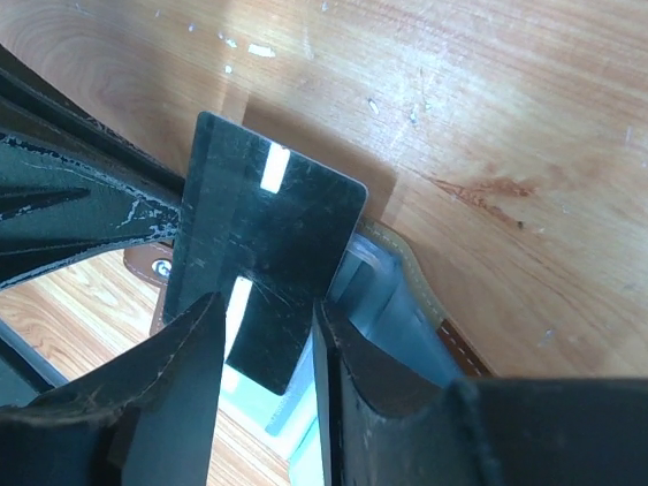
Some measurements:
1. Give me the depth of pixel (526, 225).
About 12.3cm
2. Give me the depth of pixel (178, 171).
About 17.2cm
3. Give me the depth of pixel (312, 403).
About 16.1cm
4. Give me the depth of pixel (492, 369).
About 14.0cm
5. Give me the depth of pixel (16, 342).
About 30.2cm
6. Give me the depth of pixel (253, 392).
About 16.9cm
